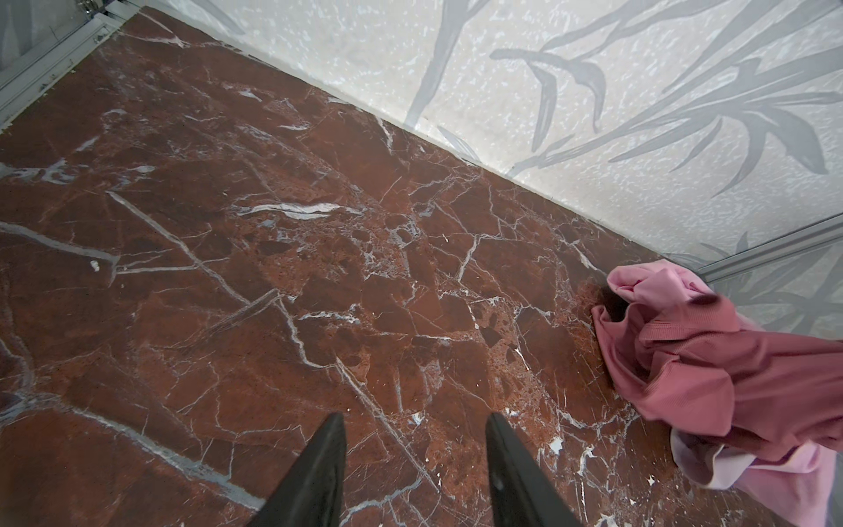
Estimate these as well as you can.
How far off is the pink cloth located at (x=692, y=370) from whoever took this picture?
around 13.5 inches
